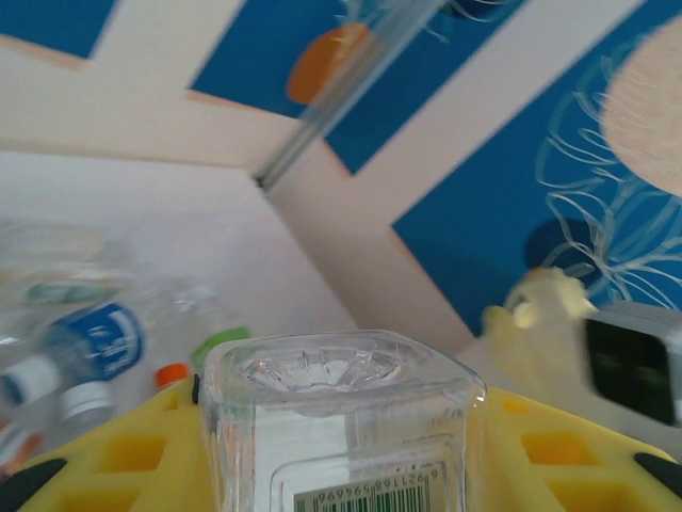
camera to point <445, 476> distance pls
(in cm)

6.7 centimeters

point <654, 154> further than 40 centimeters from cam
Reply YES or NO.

YES

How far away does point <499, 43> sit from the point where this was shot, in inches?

24.1 inches

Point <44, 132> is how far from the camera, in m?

0.460 meters

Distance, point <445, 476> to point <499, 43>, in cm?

68.1 centimeters

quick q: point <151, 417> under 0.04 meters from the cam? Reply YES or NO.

NO

